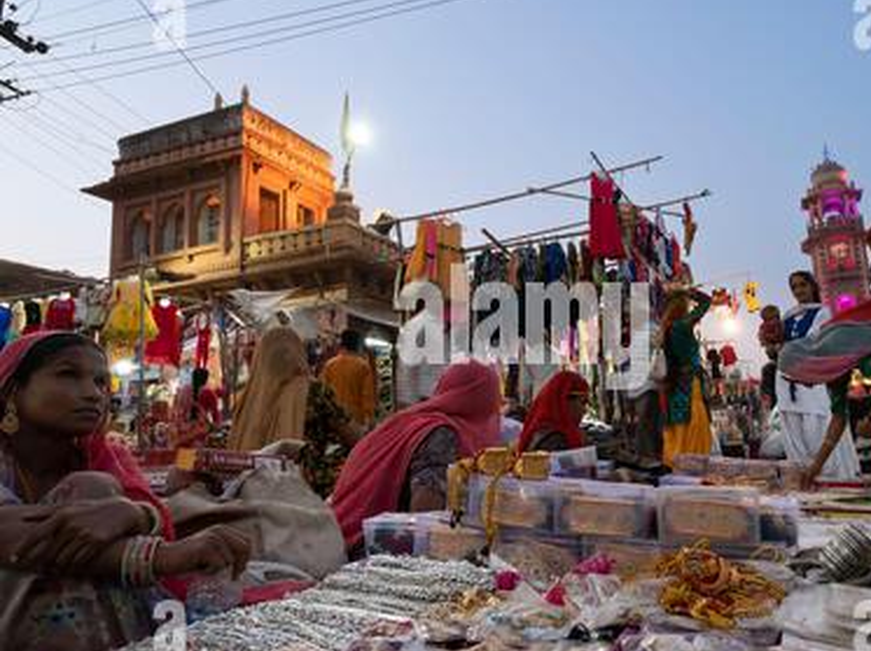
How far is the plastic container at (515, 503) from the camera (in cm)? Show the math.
Edges: (465, 498), (554, 506)
Physical size ≈ 26.4 cm
Apparent size = √((554 − 465)² + (506 − 498)²) = 89 px
Focal length ≈ 660 px
Distance from the camera = focal length × physical size ÷ apparent size = 660 × 26.4 ÷ 89 = 195.8 cm
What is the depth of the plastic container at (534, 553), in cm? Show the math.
Edges: (490, 547), (580, 560)
Physical size ≈ 25.8 cm
Apparent size = √((580 − 490)² + (560 − 547)²) = 91 px
Distance from the camera = focal length × physical size ÷ apparent size = 660 × 25.8 ÷ 91 = 187.1 cm
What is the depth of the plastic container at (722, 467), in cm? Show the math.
Edges: (705, 467), (744, 467)
Physical size ≈ 21.0 cm
Apparent size = 744 − 705 = 39 px
Distance from the camera = focal length × physical size ÷ apparent size = 660 × 21.0 ÷ 39 = 355.4 cm
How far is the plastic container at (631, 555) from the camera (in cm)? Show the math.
Edges: (581, 543), (671, 549)
Physical size ≈ 24.0 cm
Apparent size = √((671 − 581)² + (549 − 543)²) = 90 px
Distance from the camera = focal length × physical size ÷ apparent size = 660 × 24.0 ÷ 90 = 176.0 cm
